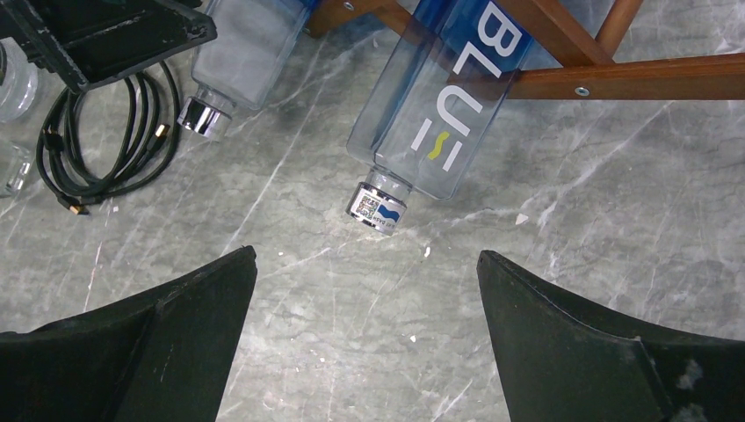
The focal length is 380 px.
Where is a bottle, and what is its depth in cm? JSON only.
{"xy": [453, 65], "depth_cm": 21.0}
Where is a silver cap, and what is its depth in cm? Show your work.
Position in the image: (203, 119)
Edge pixels: (197, 133), (211, 106)
Size in the image = √((211 - 197)² + (133 - 106)²) = 30 px
Actual size ≈ 2.2 cm
Depth = focal length × actual size / size in the image = 380 × 2.2 / 30 = 27.9 cm
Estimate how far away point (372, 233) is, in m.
0.315
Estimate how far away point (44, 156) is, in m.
0.432
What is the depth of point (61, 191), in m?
0.412
